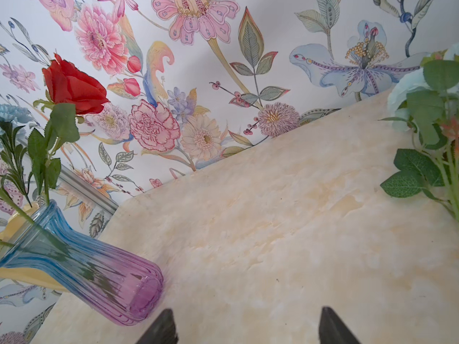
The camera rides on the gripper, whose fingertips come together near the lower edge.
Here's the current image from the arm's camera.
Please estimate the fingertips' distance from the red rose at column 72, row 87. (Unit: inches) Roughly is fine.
12
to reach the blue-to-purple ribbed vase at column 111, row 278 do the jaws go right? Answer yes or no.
No.
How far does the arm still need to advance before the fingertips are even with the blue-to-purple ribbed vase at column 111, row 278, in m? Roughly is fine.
0.22
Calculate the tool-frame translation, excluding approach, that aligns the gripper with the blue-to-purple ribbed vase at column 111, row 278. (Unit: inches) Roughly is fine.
9 to the left / 8 down
